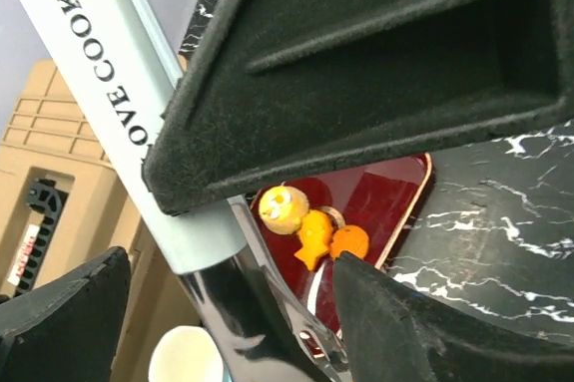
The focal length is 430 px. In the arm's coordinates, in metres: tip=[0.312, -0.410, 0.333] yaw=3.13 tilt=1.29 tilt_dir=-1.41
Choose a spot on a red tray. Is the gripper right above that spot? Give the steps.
Red tray: at (372, 191)
Going straight down, the gripper lands at: (404, 329)
Offset right in the picture ~ -0.014 m
Offset up in the picture ~ 0.142 m
Picture right, in the arm's axes = (cos(yaw), sin(yaw)) = (cos(3.13), sin(3.13)) = (-1.000, 0.012)
Picture up, in the arm's axes = (-sin(yaw), cos(yaw)) = (-0.012, -1.000)
Move = offset right * picture right + offset up * picture up = -0.014 * (-1.000, 0.012) + 0.142 * (-0.012, -1.000) = (0.012, -0.142) m
Target = tip + move = (0.312, -0.410) + (0.012, -0.142) = (0.324, -0.552) m
Distance to move = sqrt(0.012**2 + (-0.142)**2) = 0.143 m
Lined up (within 0.02 m)? 0.143 >= 0.02, so no
